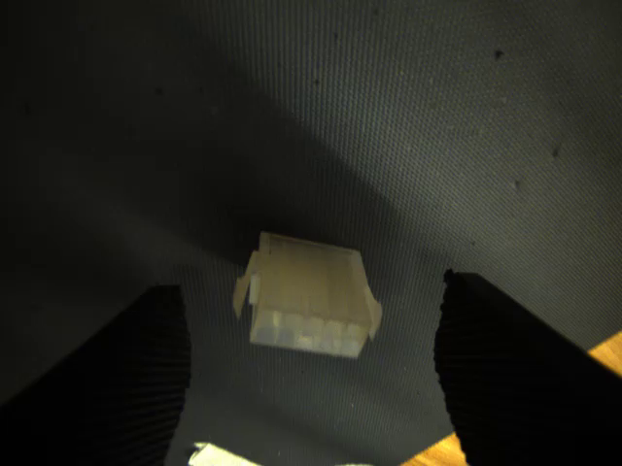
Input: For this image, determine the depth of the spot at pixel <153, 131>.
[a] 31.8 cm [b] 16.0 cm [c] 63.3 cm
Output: b
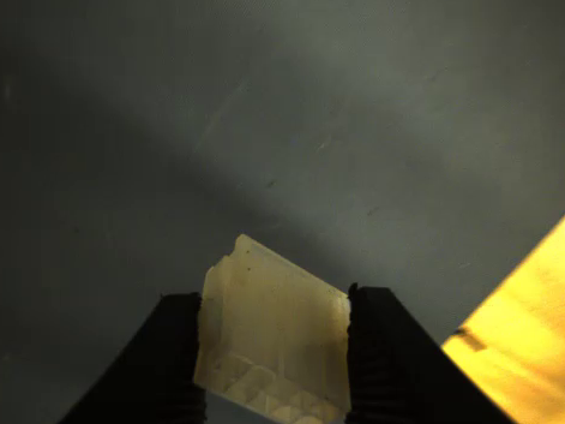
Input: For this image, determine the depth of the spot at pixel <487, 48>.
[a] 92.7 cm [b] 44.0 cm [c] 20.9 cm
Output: c
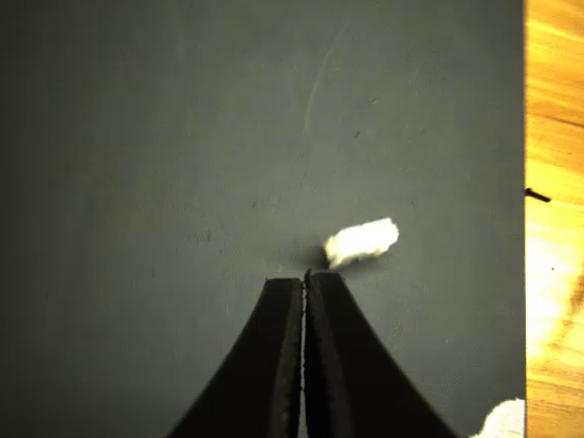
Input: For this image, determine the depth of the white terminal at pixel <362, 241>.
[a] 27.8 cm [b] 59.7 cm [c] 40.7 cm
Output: a
